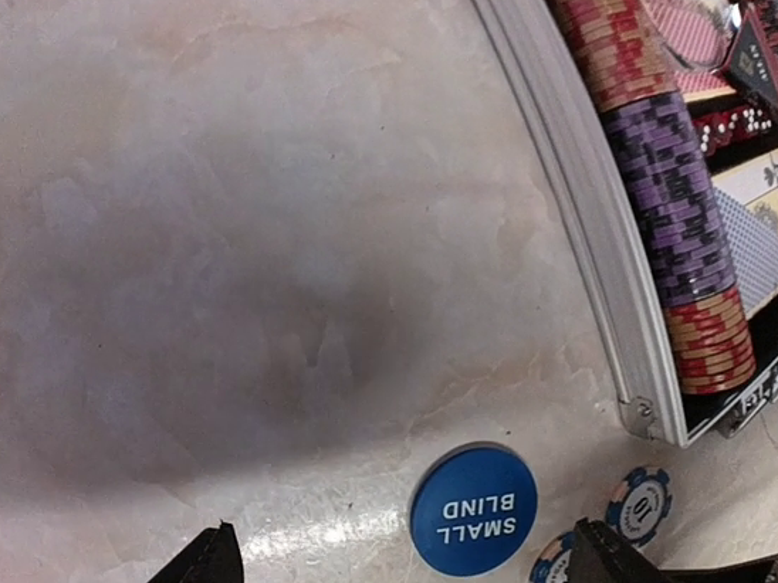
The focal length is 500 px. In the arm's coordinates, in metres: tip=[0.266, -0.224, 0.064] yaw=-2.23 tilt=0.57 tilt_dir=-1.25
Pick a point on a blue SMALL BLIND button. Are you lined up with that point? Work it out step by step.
Blue SMALL BLIND button: pixel (476, 500)
Spot straight below the gripper: (339, 472)
Gap right in the picture ≈ 0.047 m
Gap up in the picture ≈ -0.017 m
Picture right, in the arm's axes = (cos(yaw), sin(yaw)) = (cos(-2.23), sin(-2.23)) = (-0.612, -0.790)
Picture up, in the arm's axes = (-sin(yaw), cos(yaw)) = (0.790, -0.612)
Move = gap right × picture right + gap up × picture up = 0.047 × (-0.612, -0.790) + (-0.017) × (0.790, -0.612) = (-0.042, -0.027) m
New position = tip + move = (0.266, -0.224) + (-0.042, -0.027) = (0.224, -0.251) m
Length of the move = √((-0.042)² + (-0.027)²) = 0.050 m
Lined up (within 0.02 m)? 0.050 ≥ 0.02, so no
